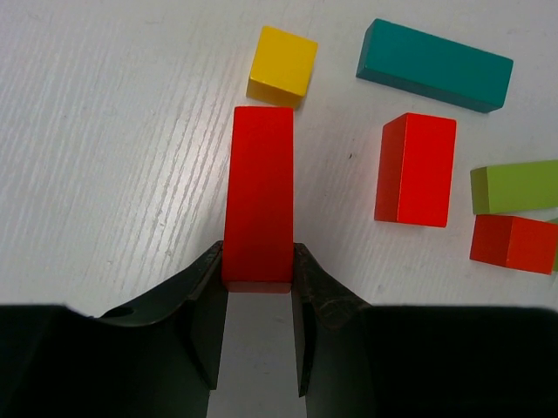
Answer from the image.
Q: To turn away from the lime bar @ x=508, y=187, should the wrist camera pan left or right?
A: left
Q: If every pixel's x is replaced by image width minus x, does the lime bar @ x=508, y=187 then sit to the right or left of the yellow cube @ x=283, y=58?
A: left
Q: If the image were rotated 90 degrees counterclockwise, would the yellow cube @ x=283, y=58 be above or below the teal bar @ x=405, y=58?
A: below
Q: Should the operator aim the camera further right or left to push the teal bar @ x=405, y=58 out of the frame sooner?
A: left
